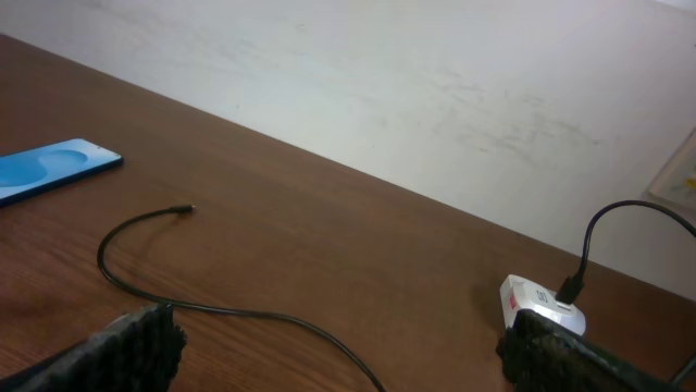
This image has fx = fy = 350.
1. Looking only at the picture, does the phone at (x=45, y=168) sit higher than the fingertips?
Yep.
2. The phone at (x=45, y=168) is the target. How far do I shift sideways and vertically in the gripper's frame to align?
Left: 332 mm / down: 62 mm.
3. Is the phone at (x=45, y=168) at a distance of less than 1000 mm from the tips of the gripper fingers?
Yep.
